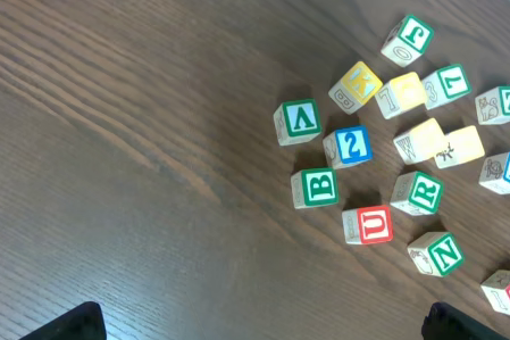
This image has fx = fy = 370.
Should the cube seen at (409, 39) be moved right or left so that it lands in the horizontal middle of the photo?
=> left
In the robot's view, is the cube seen at (409, 39) narrower than 8.7 centimeters? (Y/N)
=> Y
